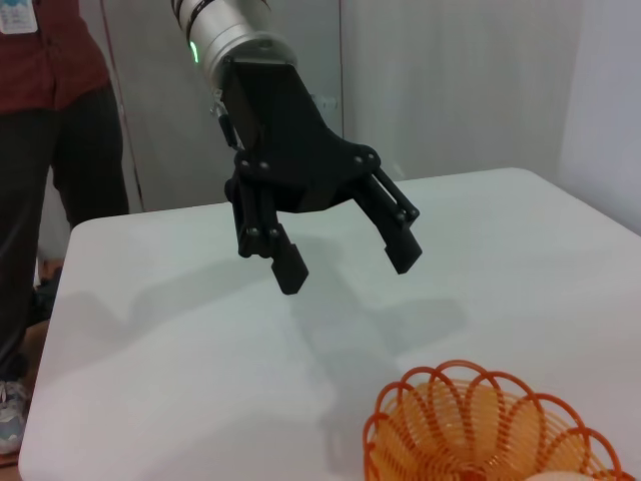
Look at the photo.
How far from the camera would you say the basket @ (481, 426) is? Roughly is fine. Tell me briefly. -> 38cm.
What depth would a depth sensor at the camera report for pixel (112, 426)? Roughly is fine. Answer in a sentence. -> The depth is 43cm.
Can you tell how far pixel (570, 422) is from the camera? Roughly is fine. Tell me briefly. -> Close to 43cm.
Work out how far the basket @ (481, 426) is from pixel (415, 370). Roughly is fine. Tell me briefly. -> approx 5cm
